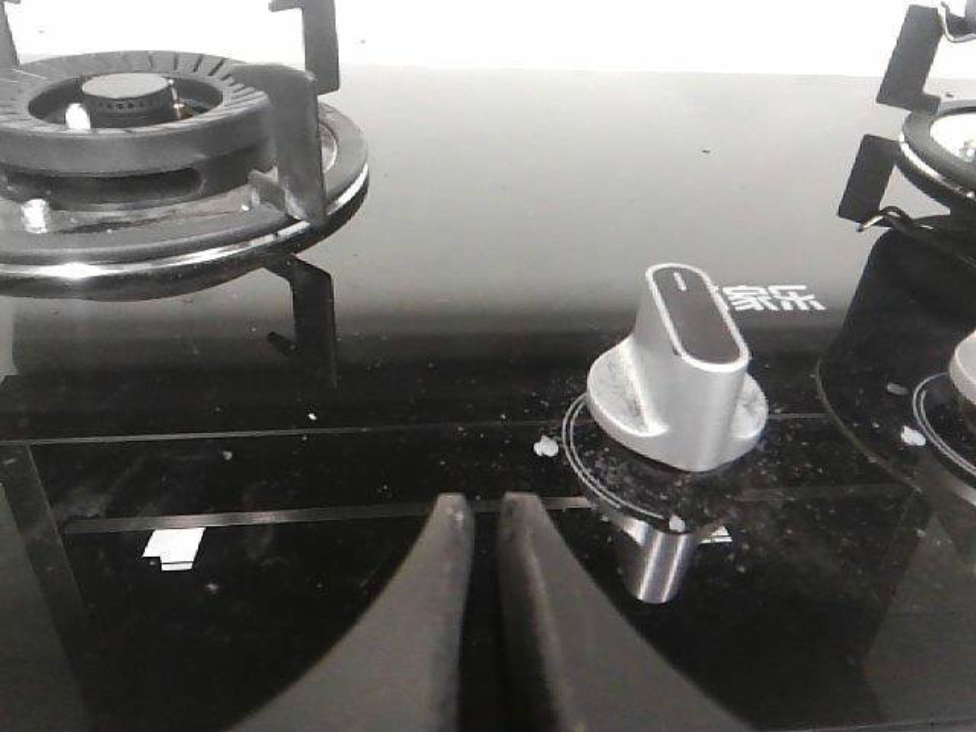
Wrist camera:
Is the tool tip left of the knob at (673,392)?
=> Yes
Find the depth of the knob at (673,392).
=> Roughly 0.165m
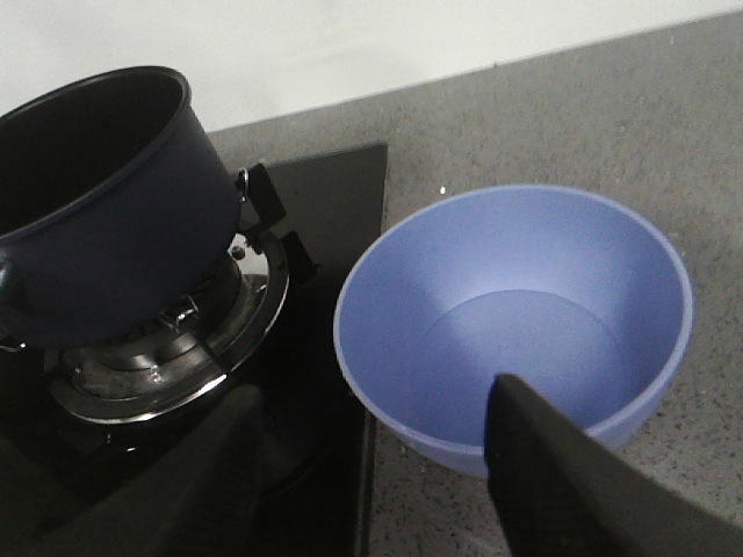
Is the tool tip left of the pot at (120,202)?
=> No
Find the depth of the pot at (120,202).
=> Roughly 0.266m
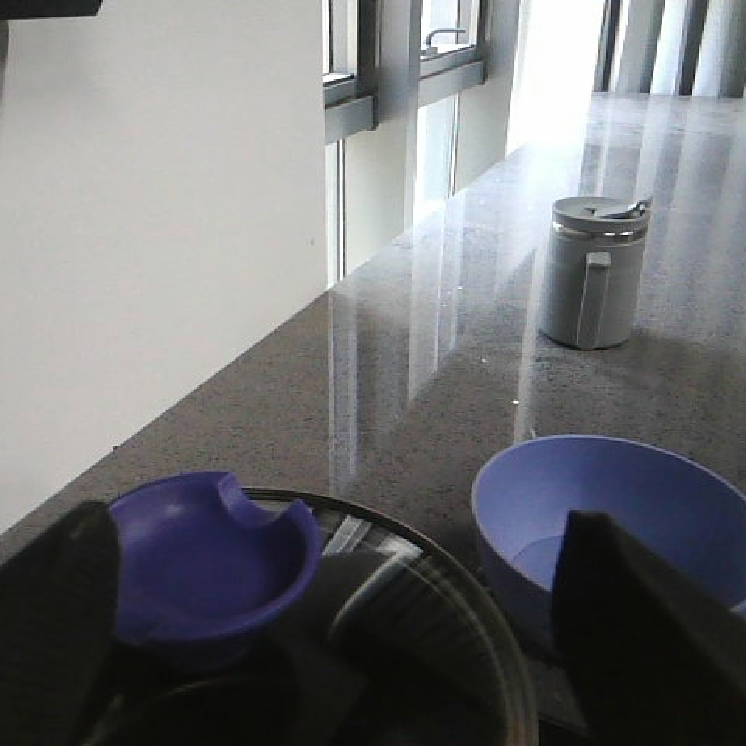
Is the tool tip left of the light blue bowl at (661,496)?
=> Yes
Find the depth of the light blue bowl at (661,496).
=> Roughly 0.444m
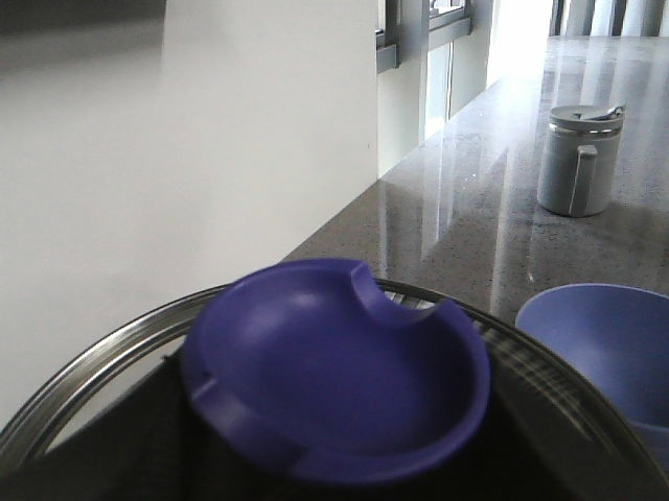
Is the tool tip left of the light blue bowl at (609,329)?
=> Yes
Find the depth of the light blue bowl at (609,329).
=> Roughly 0.411m
